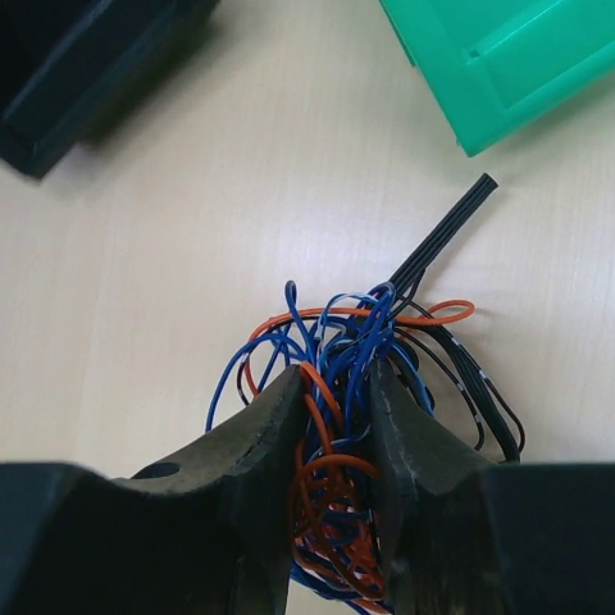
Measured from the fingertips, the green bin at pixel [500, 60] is 10.4 centimeters away.
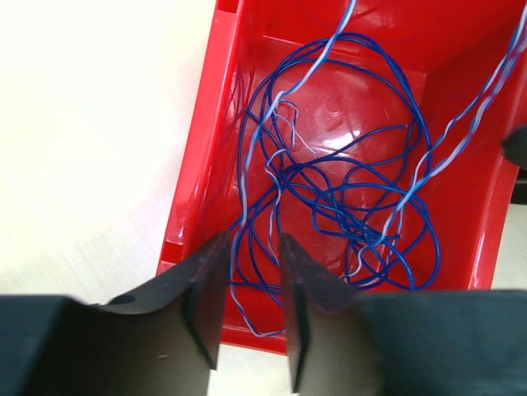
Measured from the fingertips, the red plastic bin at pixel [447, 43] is 12.8 centimeters away.
